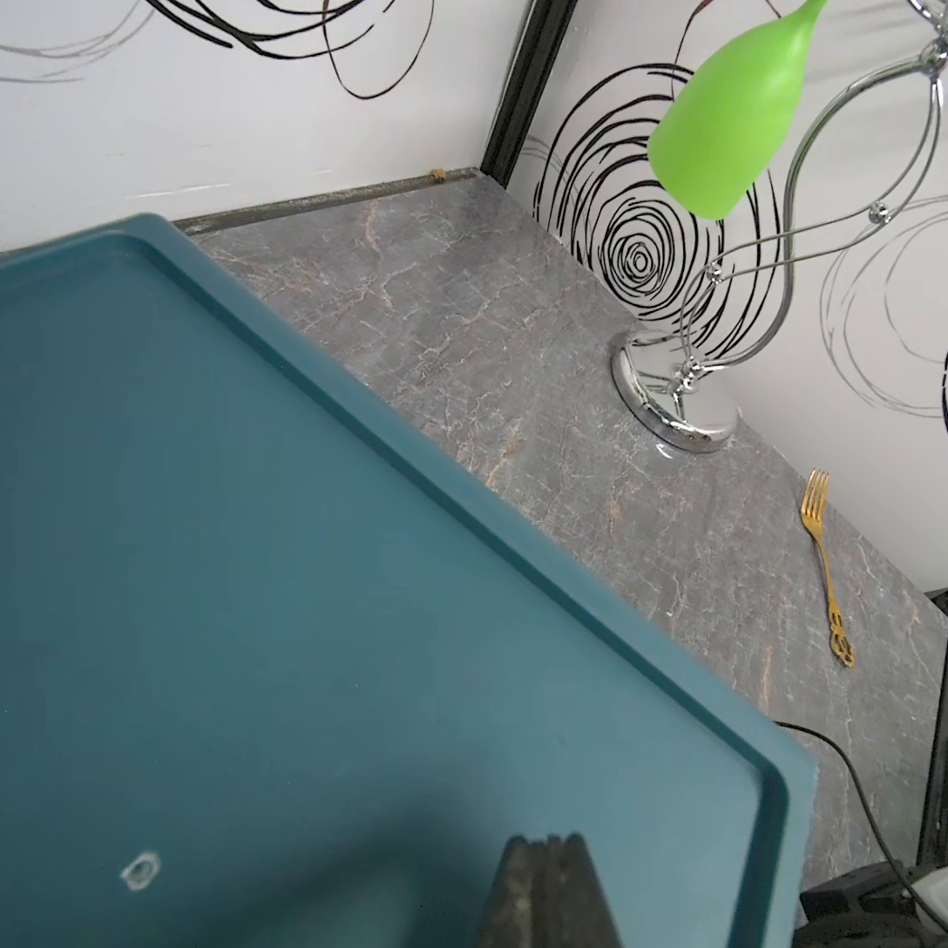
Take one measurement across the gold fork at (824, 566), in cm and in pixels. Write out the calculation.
True size ≈ 19.0 cm
Edges: (811, 473), (838, 658)
Size in pixels = √((838 − 811)² + (658 − 473)²) = 187 px
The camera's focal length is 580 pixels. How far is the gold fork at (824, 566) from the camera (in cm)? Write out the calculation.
Depth = focal length × true size ÷ size in pixels = 580 × 19.0 ÷ 187 = 58.9 cm
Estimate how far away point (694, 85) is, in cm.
41.2
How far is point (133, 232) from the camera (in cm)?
13.6
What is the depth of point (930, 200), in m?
0.537
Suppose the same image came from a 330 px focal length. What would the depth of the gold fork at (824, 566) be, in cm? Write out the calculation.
Depth = focal length × true size ÷ size in pixels = 330 × 19.0 ÷ 187 = 33.5 cm
